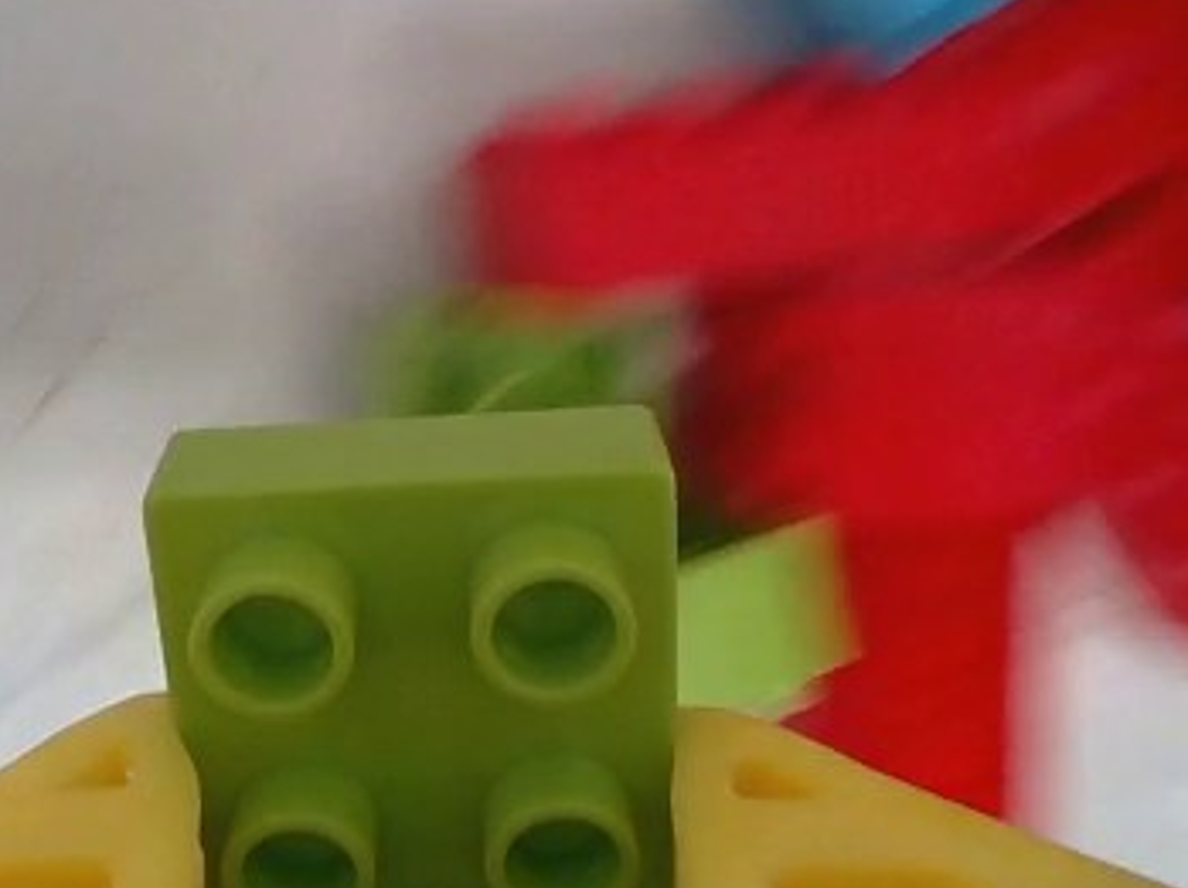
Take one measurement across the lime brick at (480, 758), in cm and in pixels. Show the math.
True span ≈ 2.9 cm
Endpoints: (197, 773), (670, 749)
Span in the image = sqrt((670 - 197)^2 + (773 - 749)^2) = 474 px
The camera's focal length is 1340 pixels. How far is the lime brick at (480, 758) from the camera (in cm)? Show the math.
Depth = focal length * true span / span in the image = 1340 * 2.9 / 474 = 8.2 cm
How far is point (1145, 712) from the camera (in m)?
0.215
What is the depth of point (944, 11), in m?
0.170
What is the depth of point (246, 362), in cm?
17.7
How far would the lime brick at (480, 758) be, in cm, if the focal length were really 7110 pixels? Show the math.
Depth = focal length * true span / span in the image = 7110 * 2.9 / 474 = 43.5 cm
